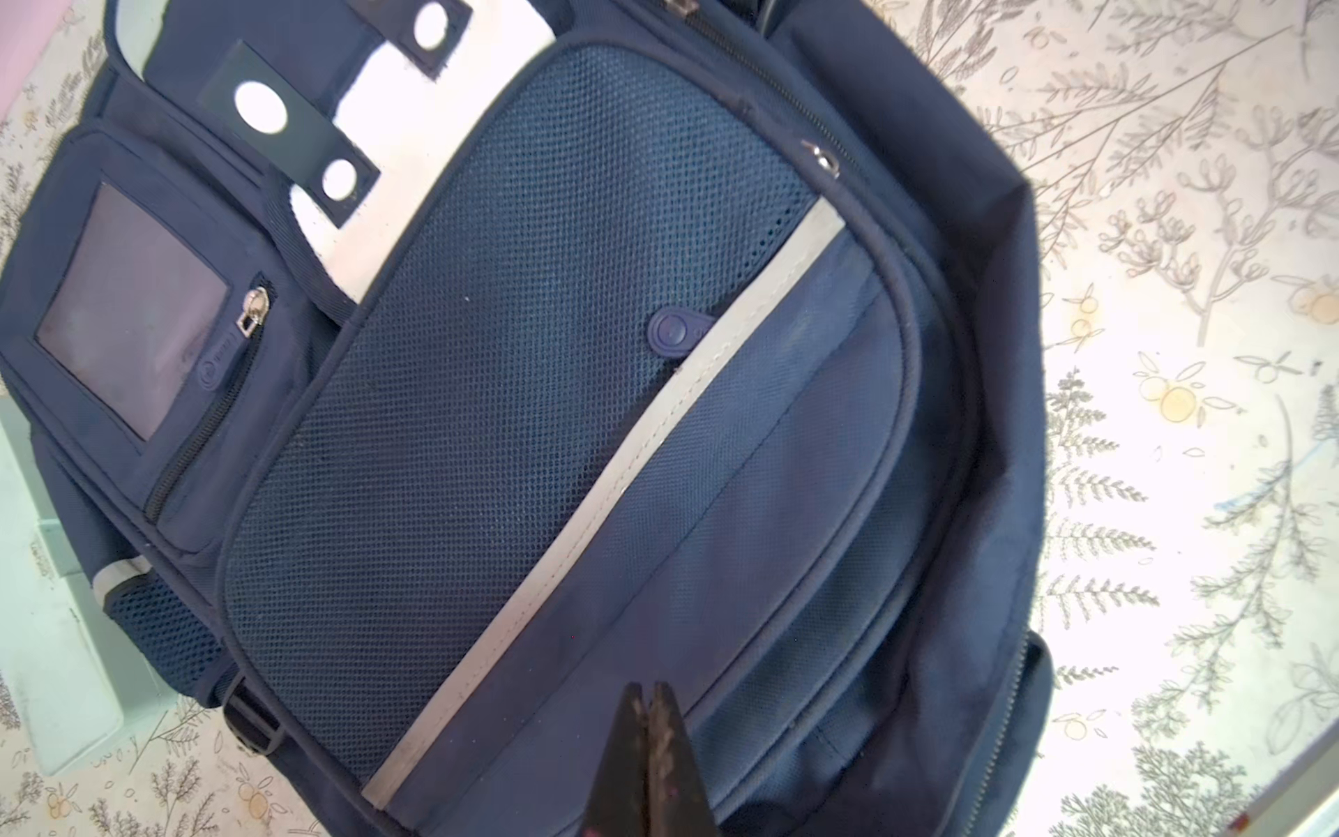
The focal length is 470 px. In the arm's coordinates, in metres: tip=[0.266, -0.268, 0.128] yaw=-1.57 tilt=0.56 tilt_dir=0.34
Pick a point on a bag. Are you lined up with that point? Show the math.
Bag: at (523, 347)
Going straight down, the gripper lands at: (647, 708)
Gap right in the image ≈ -0.042 m
Gap up in the image ≈ 0.078 m
Image right, in the arm's axes = (cos(yaw), sin(yaw)) = (cos(-1.57), sin(-1.57)) = (0.001, -1.000)
Image up, in the arm's axes = (-sin(yaw), cos(yaw)) = (1.000, 0.001)
Move = gap right × image right + gap up × image up = -0.042 × (0.001, -1.000) + 0.078 × (1.000, 0.001) = (0.078, 0.042) m
Target = tip + move = (0.266, -0.268) + (0.078, 0.042) = (0.344, -0.226) m
Distance to move = √(0.078² + 0.042²) = 0.089 m
Lined up (within 0.02 m)? 0.089 ≥ 0.02, so no
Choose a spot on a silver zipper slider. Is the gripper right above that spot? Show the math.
Silver zipper slider: at (258, 298)
Going straight down, the gripper lands at: (647, 708)
Gap right in the image ≈ -0.165 m
Gap up in the image ≈ 0.108 m
Image right, in the arm's axes = (cos(yaw), sin(yaw)) = (cos(-1.57), sin(-1.57)) = (0.001, -1.000)
Image up, in the arm's axes = (-sin(yaw), cos(yaw)) = (1.000, 0.001)
Move = gap right × image right + gap up × image up = -0.165 × (0.001, -1.000) + 0.108 × (1.000, 0.001) = (0.108, 0.165) m
Target = tip + move = (0.266, -0.268) + (0.108, 0.165) = (0.374, -0.103) m
Distance to move = √(0.108² + 0.165²) = 0.197 m
Lined up (within 0.02 m)? 0.197 ≥ 0.02, so no
